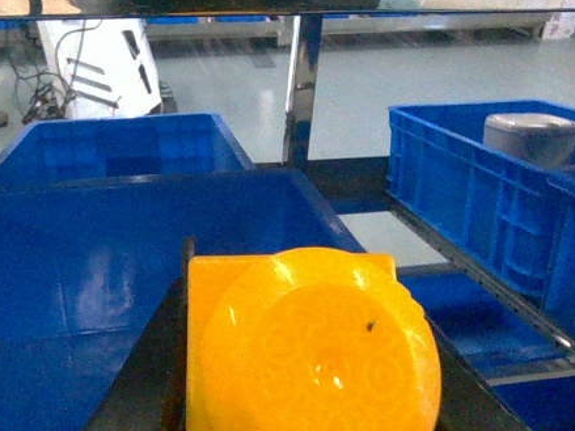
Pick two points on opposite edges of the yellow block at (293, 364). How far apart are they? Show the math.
Actual size ≈ 3.1 cm
Endpoints: (186, 364), (439, 364)
Size in the image = 439 − 186 = 253 px
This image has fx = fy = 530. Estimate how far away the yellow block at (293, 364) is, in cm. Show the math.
Depth = focal length × actual size / size in the image = 530 × 3.1 / 253 = 6.5 cm
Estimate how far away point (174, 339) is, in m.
0.070
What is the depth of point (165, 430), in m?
0.062
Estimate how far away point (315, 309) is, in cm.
6.4
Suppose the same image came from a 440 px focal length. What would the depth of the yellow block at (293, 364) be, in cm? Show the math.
Depth = focal length × actual size / size in the image = 440 × 3.1 / 253 = 5.4 cm
